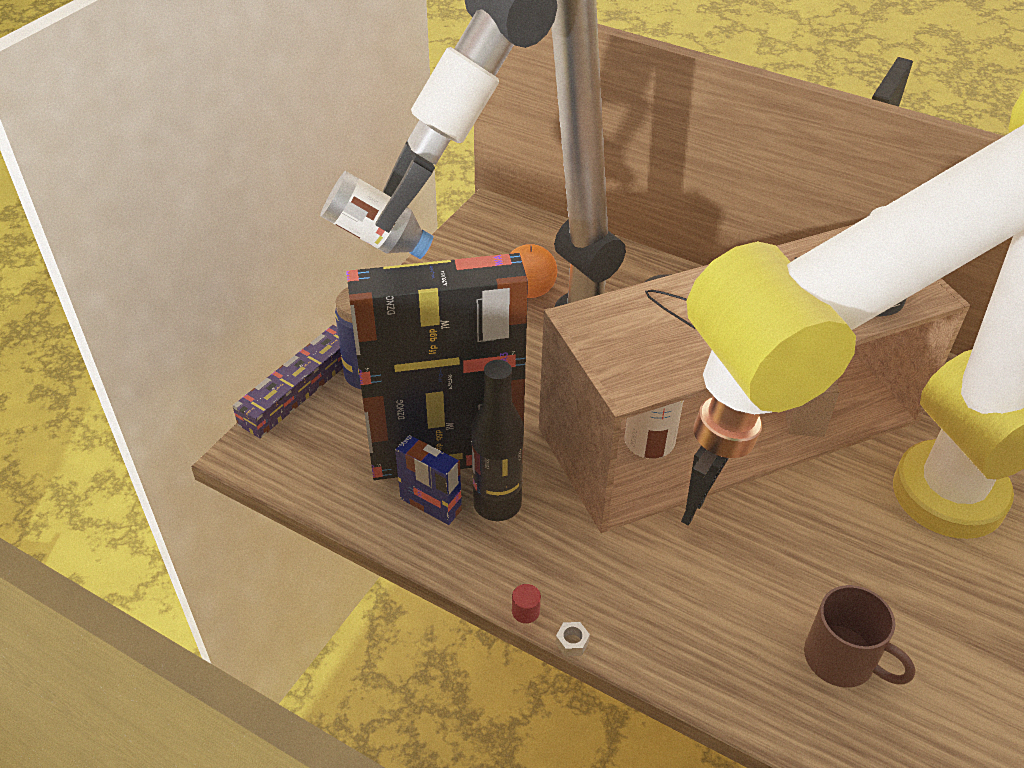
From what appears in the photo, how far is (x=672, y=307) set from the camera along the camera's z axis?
122.5 centimetres

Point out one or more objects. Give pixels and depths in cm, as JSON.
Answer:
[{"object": "mug", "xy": [857, 627], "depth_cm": 114.8}, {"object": "bottle", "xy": [497, 447], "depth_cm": 116.3}]

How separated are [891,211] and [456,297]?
17.60 inches

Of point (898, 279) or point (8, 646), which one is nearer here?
point (8, 646)

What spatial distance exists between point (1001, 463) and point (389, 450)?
2.310ft

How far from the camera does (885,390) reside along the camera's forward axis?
1412 mm

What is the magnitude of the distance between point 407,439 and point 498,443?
0.413 feet

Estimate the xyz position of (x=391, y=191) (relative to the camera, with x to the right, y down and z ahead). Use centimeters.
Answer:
(-13.4, -21.5, 115.7)

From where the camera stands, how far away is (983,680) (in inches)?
44.11

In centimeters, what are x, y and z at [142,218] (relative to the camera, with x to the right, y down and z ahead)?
(-43.7, -19.6, 122.7)

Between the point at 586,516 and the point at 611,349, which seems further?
the point at 586,516

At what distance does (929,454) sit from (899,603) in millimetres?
196

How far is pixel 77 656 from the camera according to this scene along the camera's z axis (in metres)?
0.65

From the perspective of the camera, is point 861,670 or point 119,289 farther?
point 119,289

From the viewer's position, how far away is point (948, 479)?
48.40 inches

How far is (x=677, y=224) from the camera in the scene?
5.193 ft

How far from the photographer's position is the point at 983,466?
3.760 feet

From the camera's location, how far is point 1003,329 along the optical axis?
1.06 m
